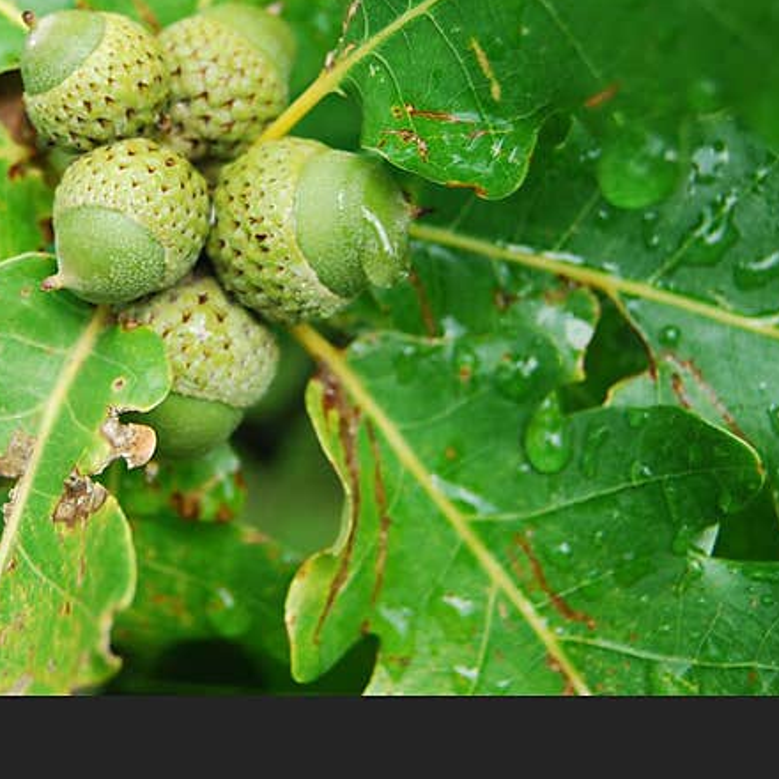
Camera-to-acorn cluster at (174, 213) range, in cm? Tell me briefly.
I'd say 17.4 cm.

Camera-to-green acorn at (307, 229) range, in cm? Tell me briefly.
I'd say 17.5 cm.

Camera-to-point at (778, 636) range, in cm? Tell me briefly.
I'd say 17.7 cm.

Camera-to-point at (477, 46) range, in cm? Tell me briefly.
I'd say 16.6 cm.

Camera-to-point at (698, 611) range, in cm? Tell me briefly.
I'd say 17.9 cm.

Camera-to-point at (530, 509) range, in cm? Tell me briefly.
I'd say 18.5 cm.

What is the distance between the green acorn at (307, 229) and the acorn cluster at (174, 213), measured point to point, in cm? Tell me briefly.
approx 1.2 cm

